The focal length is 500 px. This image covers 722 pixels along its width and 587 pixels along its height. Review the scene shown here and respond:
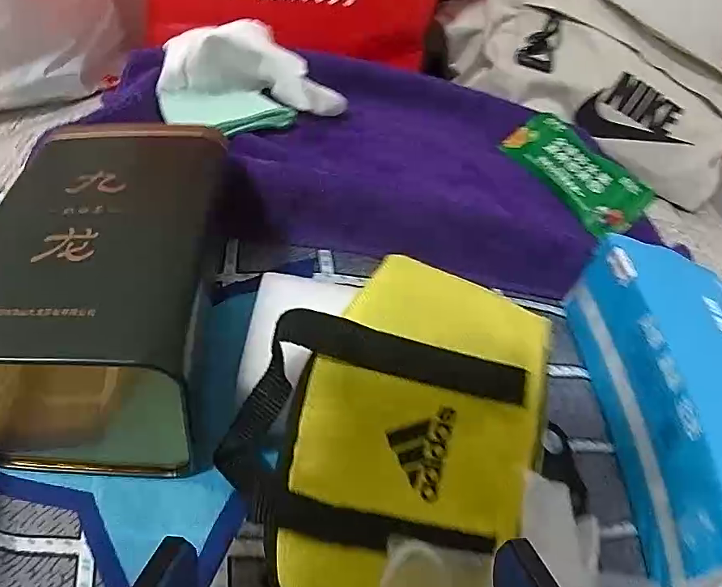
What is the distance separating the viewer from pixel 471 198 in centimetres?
29.9

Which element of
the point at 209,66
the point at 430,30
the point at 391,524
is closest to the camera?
the point at 391,524

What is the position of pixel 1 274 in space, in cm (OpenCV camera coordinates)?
(-9.8, -1.1, 11.2)

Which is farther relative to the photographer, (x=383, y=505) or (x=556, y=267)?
(x=556, y=267)

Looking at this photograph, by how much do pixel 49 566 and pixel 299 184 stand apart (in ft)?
0.571

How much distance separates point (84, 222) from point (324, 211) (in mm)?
110

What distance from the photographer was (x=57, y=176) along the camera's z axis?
14.6 cm

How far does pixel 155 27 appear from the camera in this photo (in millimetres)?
344

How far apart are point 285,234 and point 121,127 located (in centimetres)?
8.9

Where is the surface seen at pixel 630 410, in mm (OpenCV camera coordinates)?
(115, 44, 185)

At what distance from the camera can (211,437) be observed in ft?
0.511

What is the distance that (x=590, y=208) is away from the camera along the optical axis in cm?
32.2

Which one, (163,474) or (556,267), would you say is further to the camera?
(556,267)

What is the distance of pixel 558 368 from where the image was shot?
0.717 ft

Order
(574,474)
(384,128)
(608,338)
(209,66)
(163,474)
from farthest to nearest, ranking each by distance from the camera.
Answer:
(384,128), (209,66), (608,338), (574,474), (163,474)

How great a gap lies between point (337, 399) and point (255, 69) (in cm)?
24.6

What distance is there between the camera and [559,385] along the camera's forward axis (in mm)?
212

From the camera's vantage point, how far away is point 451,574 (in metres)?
0.109

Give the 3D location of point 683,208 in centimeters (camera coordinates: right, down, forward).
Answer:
(34.3, -11.3, 45.5)

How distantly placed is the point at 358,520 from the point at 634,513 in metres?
0.128

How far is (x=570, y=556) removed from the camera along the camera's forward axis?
122 millimetres

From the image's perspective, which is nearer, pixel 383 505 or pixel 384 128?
pixel 383 505

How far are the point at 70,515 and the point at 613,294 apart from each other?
233 mm
